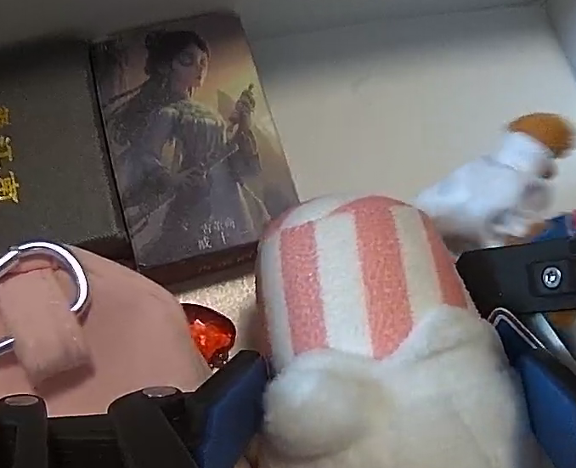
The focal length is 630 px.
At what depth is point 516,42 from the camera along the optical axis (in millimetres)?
278

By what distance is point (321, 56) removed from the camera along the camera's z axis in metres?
0.256

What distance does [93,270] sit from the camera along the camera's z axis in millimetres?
154

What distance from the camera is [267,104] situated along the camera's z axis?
8.72 inches

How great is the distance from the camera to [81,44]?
20.7 cm

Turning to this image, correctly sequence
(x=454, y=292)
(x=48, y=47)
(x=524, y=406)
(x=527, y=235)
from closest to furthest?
(x=524, y=406) < (x=454, y=292) < (x=527, y=235) < (x=48, y=47)

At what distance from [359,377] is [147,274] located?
0.291ft

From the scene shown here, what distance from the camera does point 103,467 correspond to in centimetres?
9.4

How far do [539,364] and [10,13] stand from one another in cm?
18.6

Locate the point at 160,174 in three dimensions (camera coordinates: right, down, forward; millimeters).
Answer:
(-42, -19, 204)

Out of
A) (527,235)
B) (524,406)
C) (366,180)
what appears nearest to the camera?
(524,406)

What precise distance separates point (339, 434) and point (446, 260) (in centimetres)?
5.3

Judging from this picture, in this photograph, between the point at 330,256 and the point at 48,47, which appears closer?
the point at 330,256

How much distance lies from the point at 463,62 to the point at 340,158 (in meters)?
0.079

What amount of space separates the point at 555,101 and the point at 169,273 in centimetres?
19.1

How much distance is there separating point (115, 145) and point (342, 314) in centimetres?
10.4

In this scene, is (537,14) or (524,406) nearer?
(524,406)

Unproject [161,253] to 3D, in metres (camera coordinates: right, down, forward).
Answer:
(-0.040, 0.006, 0.196)

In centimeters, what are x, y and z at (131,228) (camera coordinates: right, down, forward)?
(-5.0, -0.1, 19.6)

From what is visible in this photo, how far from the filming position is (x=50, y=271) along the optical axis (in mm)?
148

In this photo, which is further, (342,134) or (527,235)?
(342,134)

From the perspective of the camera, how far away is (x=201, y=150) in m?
0.210

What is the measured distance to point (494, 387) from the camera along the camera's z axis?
129 mm
